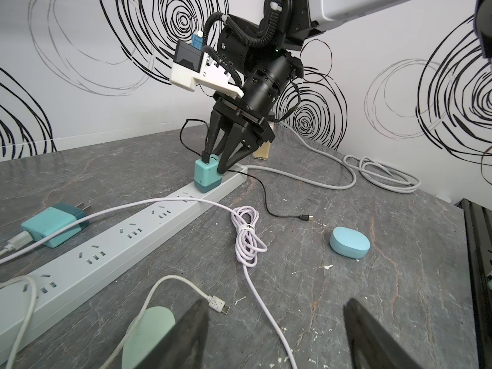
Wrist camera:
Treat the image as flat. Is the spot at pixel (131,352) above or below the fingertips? below
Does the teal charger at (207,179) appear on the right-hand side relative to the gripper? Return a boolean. false
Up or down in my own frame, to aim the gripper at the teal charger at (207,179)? down
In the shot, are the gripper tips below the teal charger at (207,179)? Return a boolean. true
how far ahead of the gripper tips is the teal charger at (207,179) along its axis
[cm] 22 centimetres
